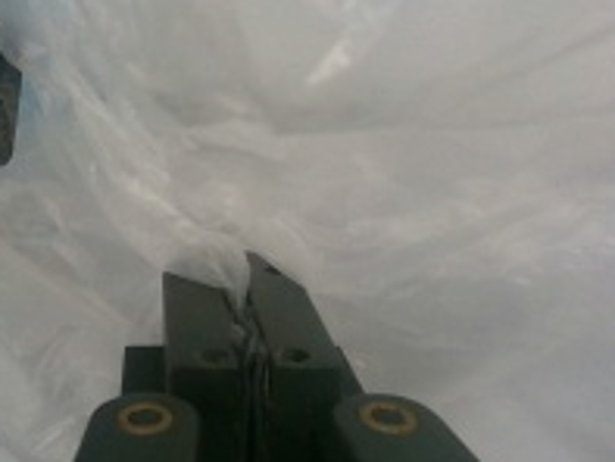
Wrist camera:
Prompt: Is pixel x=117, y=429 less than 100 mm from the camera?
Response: yes

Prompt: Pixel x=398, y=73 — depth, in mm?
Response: 160 mm

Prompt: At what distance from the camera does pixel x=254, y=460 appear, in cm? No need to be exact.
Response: 8 cm

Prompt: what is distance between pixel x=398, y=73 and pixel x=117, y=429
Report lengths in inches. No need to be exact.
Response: 5 in

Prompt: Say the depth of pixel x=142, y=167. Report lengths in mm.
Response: 122 mm

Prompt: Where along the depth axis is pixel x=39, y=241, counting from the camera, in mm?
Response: 112 mm

